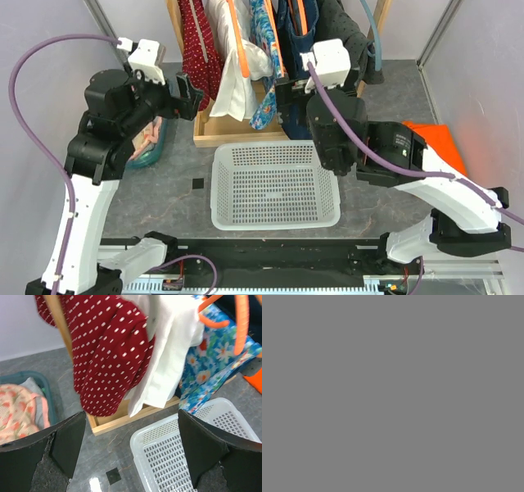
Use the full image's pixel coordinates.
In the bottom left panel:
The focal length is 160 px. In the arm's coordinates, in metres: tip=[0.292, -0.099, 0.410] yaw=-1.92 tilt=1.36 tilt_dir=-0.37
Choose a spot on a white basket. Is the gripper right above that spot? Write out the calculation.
White basket: pixel (141, 438)
Spot straight below the gripper: (124, 459)
Gap right in the image ≈ 0.048 m
Gap up in the image ≈ 0.047 m
Image right, in the arm's axes = (cos(yaw), sin(yaw)) = (cos(-1.92), sin(-1.92)) = (-0.342, -0.940)
Image up, in the arm's axes = (-sin(yaw), cos(yaw)) = (0.940, -0.342)
Move = gap right × image right + gap up × image up = 0.048 × (-0.342, -0.940) + 0.047 × (0.940, -0.342) = (0.028, -0.061) m
Target = tip + move = (0.292, -0.099) + (0.028, -0.061) = (0.320, -0.160) m
Distance to move = √(0.028² + (-0.061)²) = 0.067 m
Lined up (within 0.02 m)? 0.067 ≥ 0.02, so no
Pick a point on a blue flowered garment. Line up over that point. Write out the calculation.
Blue flowered garment: pixel (204, 373)
Spot straight below the gripper: (124, 459)
Gap right in the image ≈ 0.152 m
Gap up in the image ≈ 0.129 m
Image right, in the arm's axes = (cos(yaw), sin(yaw)) = (cos(-1.92), sin(-1.92)) = (-0.342, -0.940)
Image up, in the arm's axes = (-sin(yaw), cos(yaw)) = (0.940, -0.342)
Move = gap right × image right + gap up × image up = 0.152 × (-0.342, -0.940) + 0.129 × (0.940, -0.342) = (0.069, -0.187) m
Target = tip + move = (0.292, -0.099) + (0.069, -0.187) = (0.361, -0.286) m
Distance to move = √(0.069² + (-0.187)²) = 0.199 m
Lined up already (within 0.02 m)? 0.199 ≥ 0.02, so no
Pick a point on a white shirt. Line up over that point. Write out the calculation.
White shirt: pixel (172, 349)
Spot straight below the gripper: (124, 459)
Gap right in the image ≈ 0.064 m
Gap up in the image ≈ 0.121 m
Image right, in the arm's axes = (cos(yaw), sin(yaw)) = (cos(-1.92), sin(-1.92)) = (-0.342, -0.940)
Image up, in the arm's axes = (-sin(yaw), cos(yaw)) = (0.940, -0.342)
Move = gap right × image right + gap up × image up = 0.064 × (-0.342, -0.940) + 0.121 × (0.940, -0.342) = (0.092, -0.102) m
Target = tip + move = (0.292, -0.099) + (0.092, -0.102) = (0.384, -0.201) m
Distance to move = √(0.092² + (-0.102)²) = 0.137 m
Lined up already (within 0.02 m)? 0.137 ≥ 0.02, so no
